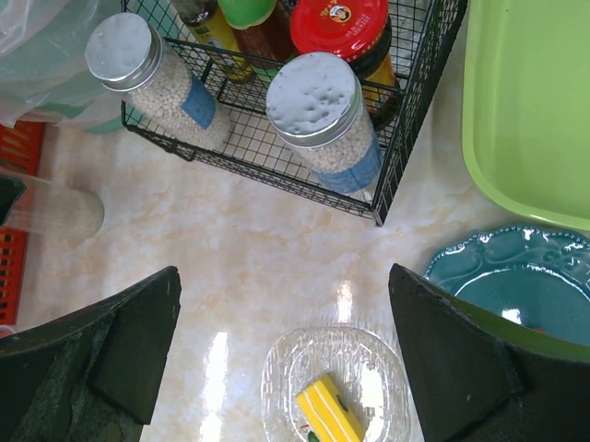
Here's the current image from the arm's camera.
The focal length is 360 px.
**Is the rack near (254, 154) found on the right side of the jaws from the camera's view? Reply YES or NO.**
NO

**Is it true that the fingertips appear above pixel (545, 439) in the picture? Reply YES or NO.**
YES

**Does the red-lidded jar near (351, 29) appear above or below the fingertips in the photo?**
above

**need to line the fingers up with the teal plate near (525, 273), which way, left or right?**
right

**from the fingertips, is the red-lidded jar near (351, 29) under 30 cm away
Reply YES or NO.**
YES

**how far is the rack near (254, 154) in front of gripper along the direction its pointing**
about 25.8 cm

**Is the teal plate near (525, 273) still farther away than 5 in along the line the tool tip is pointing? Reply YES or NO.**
NO

